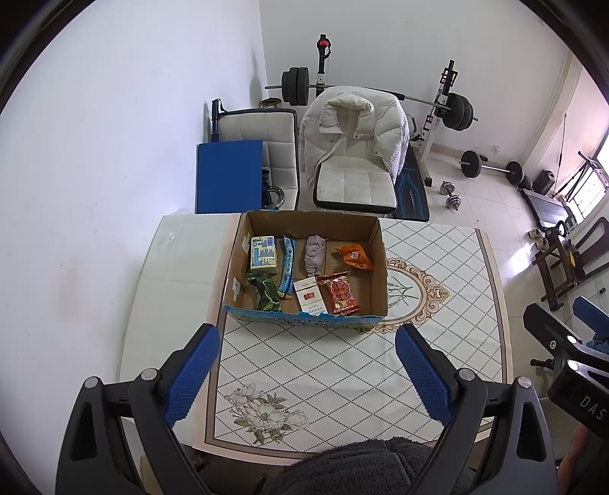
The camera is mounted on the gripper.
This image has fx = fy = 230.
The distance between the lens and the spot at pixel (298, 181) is 45 inches.
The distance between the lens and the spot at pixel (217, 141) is 37 inches.
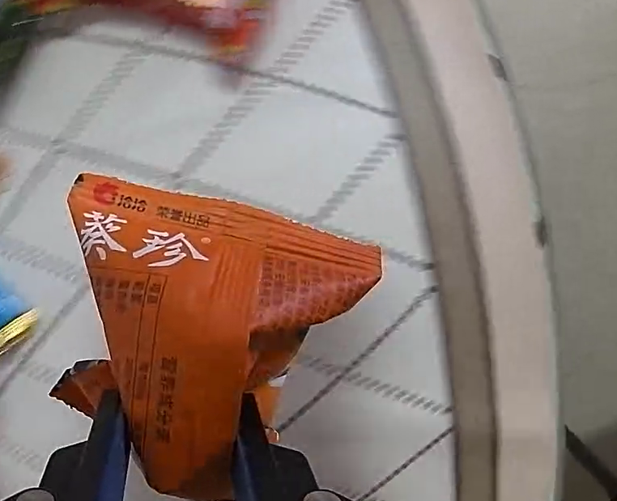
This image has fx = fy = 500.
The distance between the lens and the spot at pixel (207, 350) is 4 inches.
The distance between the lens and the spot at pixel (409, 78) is 8 inches.
